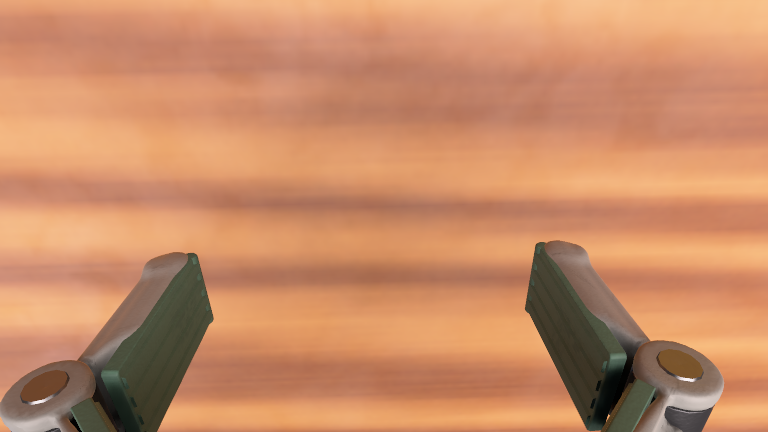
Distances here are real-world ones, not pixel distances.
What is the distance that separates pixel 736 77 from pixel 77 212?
0.26 metres

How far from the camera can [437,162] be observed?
0.577 ft

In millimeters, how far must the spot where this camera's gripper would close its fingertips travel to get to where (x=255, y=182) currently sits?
71

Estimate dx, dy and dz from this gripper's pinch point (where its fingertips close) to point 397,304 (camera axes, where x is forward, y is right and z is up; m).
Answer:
(0.074, 0.011, -0.022)

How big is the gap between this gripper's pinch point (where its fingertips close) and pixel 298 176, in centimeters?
6.2

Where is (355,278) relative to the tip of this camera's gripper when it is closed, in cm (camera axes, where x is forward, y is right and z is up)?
(6.6, -0.8, -0.9)

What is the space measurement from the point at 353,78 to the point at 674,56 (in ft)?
0.37

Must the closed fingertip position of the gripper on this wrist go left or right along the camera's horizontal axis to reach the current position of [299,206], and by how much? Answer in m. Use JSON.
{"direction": "left", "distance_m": 0.030}

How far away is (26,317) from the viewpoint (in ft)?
0.68

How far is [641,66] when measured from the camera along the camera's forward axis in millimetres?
160

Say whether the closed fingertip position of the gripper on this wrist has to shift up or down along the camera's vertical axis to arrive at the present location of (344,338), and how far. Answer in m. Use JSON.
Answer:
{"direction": "down", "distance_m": 0.040}

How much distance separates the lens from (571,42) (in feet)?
0.51

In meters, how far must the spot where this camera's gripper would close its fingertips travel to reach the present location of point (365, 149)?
0.06

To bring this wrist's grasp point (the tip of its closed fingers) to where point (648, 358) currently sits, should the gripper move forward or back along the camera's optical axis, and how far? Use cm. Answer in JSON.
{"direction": "back", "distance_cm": 4.6}

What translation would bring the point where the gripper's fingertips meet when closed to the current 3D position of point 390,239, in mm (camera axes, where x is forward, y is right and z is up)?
(57, 7, 9)

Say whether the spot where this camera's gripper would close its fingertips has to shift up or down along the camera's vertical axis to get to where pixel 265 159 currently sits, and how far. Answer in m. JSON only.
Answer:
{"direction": "up", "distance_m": 0.041}

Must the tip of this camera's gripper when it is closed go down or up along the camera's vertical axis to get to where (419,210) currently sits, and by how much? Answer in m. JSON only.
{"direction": "up", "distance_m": 0.021}

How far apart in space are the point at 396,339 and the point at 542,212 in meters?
0.09

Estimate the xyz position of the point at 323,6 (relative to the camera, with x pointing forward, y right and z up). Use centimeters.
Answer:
(14.8, -2.0, 6.9)

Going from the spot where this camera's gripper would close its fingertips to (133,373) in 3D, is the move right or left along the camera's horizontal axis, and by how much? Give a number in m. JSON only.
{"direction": "left", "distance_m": 0.048}
